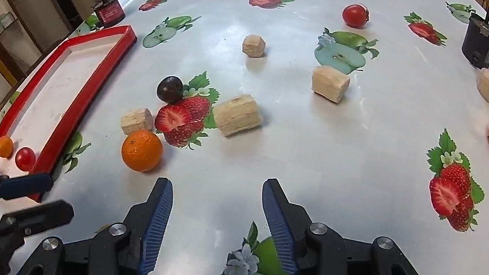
Moving the small orange fruit at (142, 147) only sideways to close the gap with the tomato at (356, 15), does it go left or right? Answer: right
Suppose a fan blew on the tomato at (356, 15) from the side that faces the centre of the picture. Which way would it get pushed, left or right? Answer: right
If only the left half of the picture were blacked out, would the small orange fruit at (142, 147) be mostly blacked out too? Answer: yes
In pixel coordinates with the origin at the top-left and y increasing downward, which has the smaller y value: the small orange fruit at (142, 147) or the tomato at (356, 15)? Answer: the tomato
